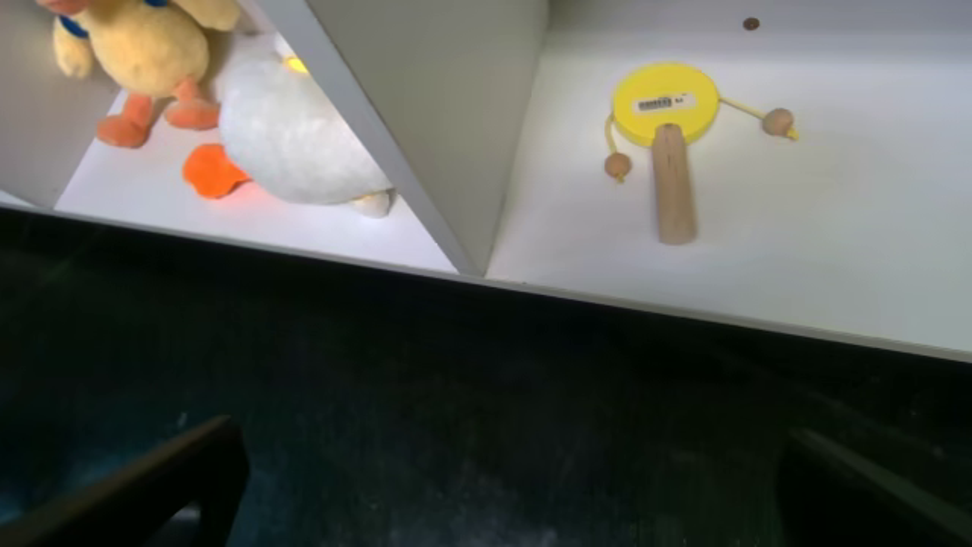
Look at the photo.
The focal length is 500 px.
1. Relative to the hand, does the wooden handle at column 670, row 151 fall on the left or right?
Right!
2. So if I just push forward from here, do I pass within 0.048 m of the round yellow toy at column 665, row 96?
Nope
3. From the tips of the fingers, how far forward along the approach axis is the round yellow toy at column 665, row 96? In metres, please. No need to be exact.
Estimated 0.19 m.
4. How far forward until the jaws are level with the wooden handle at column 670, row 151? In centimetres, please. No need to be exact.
17 cm along the approach axis.
